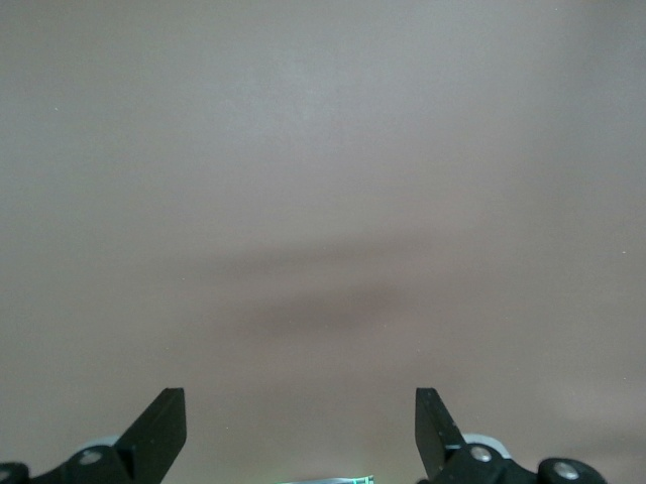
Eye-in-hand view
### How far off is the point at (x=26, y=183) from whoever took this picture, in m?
It's roughly 0.54 m from the lens.

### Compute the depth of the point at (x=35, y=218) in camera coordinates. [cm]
55 cm, roughly.

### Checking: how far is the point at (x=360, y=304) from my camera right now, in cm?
Maybe 60 cm.

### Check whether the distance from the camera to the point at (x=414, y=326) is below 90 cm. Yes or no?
yes

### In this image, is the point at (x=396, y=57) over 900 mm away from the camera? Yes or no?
no

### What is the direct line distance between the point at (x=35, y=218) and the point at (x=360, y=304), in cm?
About 49 cm apart.

